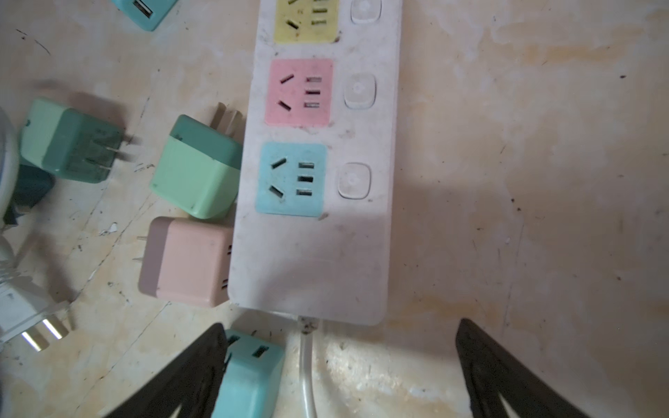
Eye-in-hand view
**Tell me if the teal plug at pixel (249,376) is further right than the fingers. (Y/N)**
N

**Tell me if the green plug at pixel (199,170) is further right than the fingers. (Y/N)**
N

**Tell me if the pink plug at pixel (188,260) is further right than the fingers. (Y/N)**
N

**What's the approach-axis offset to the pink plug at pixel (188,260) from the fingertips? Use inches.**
1.3

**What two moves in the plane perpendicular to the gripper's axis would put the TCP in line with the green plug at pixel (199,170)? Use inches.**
left 2.9, up 1.8

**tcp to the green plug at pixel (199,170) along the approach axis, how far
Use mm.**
58

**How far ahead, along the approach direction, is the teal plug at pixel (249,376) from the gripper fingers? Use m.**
0.006

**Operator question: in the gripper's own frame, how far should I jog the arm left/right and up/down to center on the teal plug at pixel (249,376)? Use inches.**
left 1.7, down 1.4

